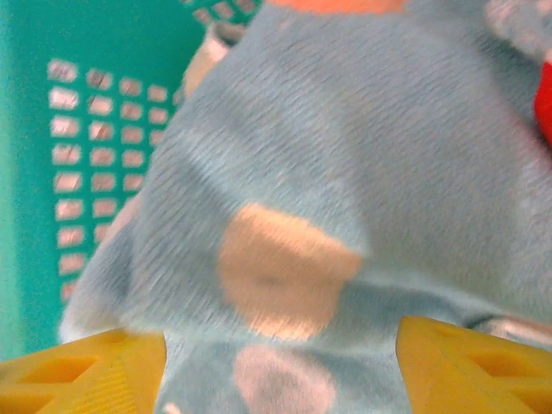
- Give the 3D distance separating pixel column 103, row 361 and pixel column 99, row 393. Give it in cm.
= 0.7
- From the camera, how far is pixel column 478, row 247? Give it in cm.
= 9.7
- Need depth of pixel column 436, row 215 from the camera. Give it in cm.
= 9.5
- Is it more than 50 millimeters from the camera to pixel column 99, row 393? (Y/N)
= Y
